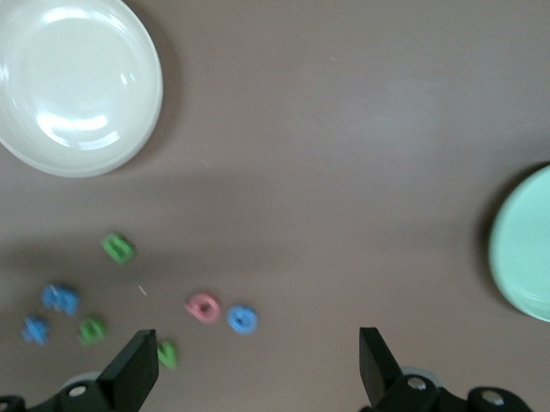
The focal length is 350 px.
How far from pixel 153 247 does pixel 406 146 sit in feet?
1.055

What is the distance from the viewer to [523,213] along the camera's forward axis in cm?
39.9

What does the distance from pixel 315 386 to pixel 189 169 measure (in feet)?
1.043

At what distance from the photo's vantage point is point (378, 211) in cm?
40.6

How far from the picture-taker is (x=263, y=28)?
37.8 centimetres

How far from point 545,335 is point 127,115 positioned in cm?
57.6

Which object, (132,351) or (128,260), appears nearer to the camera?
(132,351)

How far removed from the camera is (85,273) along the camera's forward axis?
1.388 ft

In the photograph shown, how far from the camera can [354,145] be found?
395 millimetres

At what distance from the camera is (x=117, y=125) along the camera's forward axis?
38.9 centimetres

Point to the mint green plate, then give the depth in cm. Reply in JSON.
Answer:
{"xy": [533, 245], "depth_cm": 40.5}

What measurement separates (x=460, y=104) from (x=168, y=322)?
0.435 meters

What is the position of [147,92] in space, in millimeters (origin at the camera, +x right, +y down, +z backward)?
(-136, -121, -371)

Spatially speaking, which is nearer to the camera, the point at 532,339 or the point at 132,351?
the point at 132,351

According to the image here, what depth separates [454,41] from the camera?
1.235ft

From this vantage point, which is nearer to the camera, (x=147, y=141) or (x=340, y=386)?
(x=147, y=141)

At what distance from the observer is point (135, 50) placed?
365mm

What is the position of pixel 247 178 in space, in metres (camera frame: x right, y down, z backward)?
(-0.032, -0.032, -0.402)
